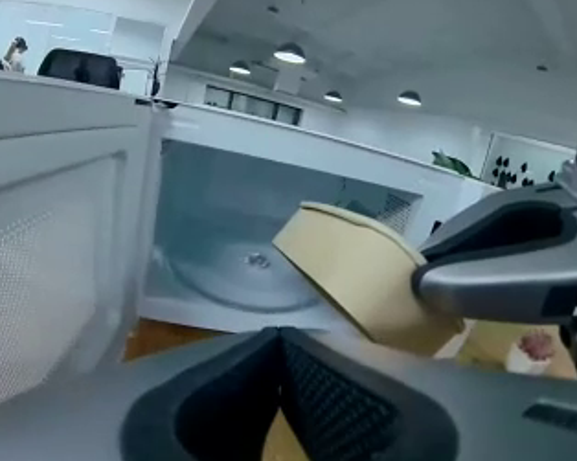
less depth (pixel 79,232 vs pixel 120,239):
pixel 79,232
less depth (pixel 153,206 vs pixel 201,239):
pixel 153,206
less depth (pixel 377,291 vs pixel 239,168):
pixel 377,291
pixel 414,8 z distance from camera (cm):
287
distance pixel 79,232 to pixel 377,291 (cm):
18
